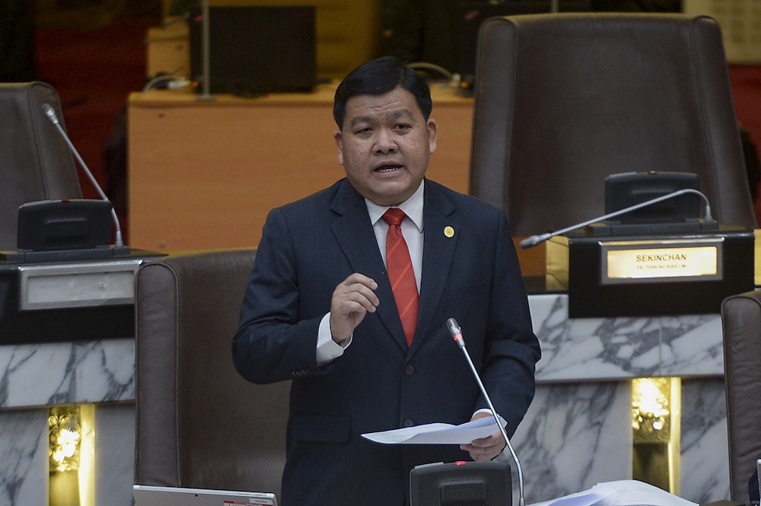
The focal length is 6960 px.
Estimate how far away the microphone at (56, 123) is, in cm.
1266.0
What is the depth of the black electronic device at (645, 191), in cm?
1226.1
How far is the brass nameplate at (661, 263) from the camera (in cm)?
1223.7
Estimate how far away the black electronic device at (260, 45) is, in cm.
1761.5
